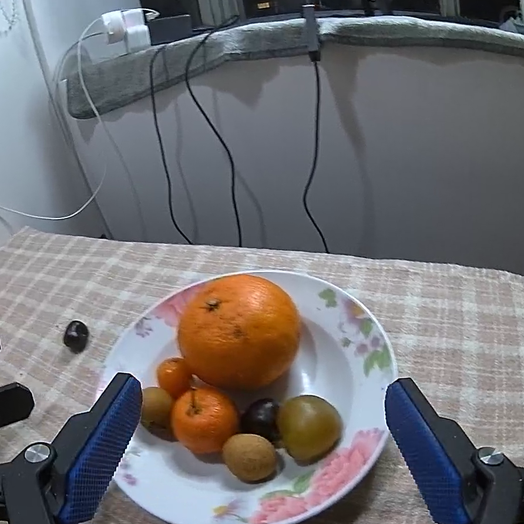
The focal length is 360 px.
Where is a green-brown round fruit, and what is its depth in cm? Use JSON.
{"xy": [308, 420], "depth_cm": 16.5}
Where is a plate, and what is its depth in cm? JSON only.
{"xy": [344, 362], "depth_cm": 20.7}
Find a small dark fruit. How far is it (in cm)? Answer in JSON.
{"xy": [76, 333], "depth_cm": 26.8}
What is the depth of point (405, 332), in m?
0.237
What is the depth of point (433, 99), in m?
0.332
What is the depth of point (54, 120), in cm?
50.9
